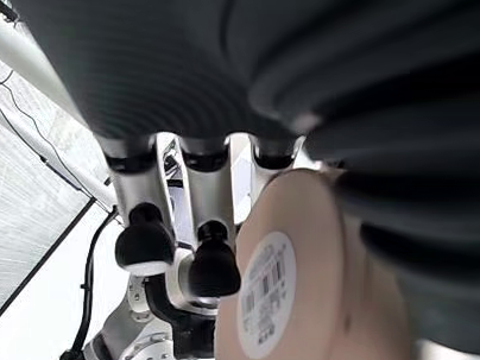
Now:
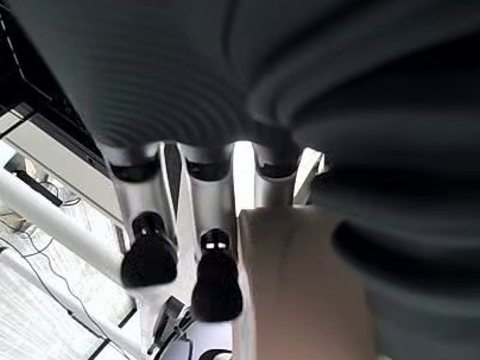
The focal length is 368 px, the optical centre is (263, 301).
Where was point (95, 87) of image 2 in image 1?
on the gripper
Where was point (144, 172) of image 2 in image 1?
on the gripper
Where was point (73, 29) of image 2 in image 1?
on the gripper
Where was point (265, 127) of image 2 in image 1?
on the gripper
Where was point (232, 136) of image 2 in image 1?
on the gripper
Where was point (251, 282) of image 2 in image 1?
moved
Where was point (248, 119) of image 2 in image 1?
on the gripper
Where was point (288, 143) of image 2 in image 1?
on the gripper
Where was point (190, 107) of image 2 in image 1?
on the gripper
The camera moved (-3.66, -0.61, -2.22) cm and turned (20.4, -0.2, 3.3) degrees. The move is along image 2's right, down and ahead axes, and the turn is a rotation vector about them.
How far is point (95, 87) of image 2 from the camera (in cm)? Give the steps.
Same point in image 1: it moves with the camera, so can't triangulate
Depth by eye: about 7.3 cm
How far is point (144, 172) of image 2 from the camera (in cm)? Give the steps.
Same point in image 1: it moves with the camera, so can't triangulate
Depth by eye: about 11.3 cm
